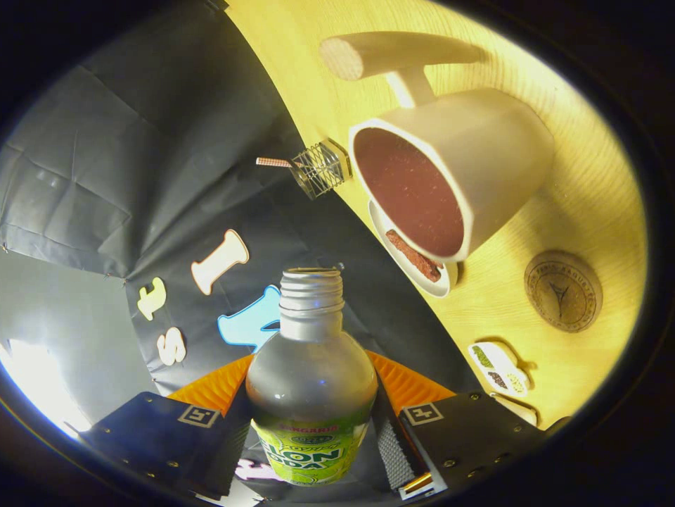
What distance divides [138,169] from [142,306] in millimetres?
836

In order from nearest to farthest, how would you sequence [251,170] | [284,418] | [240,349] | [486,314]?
[284,418], [486,314], [240,349], [251,170]

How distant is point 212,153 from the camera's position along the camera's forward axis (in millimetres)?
681

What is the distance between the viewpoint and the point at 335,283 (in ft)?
0.325

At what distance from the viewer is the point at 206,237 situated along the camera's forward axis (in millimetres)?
844

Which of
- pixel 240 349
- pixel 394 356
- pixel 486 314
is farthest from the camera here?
pixel 240 349

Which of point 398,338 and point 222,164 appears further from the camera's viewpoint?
point 222,164

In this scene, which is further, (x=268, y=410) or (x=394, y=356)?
(x=394, y=356)

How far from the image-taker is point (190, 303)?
0.774 metres

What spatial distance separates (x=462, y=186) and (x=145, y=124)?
3.175 feet

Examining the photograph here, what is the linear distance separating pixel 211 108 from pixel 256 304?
78.7cm

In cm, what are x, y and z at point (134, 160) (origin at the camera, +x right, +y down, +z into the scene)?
(-76.2, -43.2, 55.4)

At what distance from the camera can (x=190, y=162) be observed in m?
0.672

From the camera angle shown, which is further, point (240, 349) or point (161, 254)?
point (161, 254)

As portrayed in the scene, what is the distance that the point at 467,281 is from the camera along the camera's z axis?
0.246 metres

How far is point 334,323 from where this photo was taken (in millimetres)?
97

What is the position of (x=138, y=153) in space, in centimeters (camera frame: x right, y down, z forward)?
(-73.2, -45.7, 53.9)

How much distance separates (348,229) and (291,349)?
1.978ft

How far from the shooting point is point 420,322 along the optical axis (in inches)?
21.46

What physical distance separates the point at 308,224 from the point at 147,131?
74.6cm

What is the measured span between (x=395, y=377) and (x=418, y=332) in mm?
499

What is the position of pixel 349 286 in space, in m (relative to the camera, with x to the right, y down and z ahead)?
(0.035, 0.104, 0.621)

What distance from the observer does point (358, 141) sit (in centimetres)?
8.1
